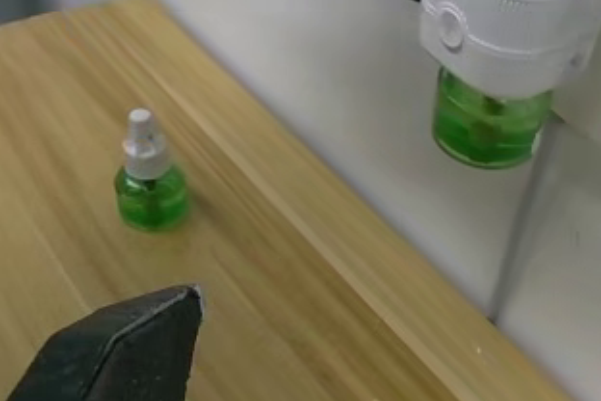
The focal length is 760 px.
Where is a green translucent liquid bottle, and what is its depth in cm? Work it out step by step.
Location: (488, 132)
Edges: (435, 112), (538, 134)
Size in the image = √((538 − 435)² + (134 − 112)²) = 105 px
True size ≈ 3.8 cm
Distance from the camera = focal length × true size / size in the image = 760 × 3.8 / 105 = 27.5 cm
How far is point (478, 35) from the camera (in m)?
0.235
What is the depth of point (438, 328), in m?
0.469
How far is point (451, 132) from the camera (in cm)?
27.0
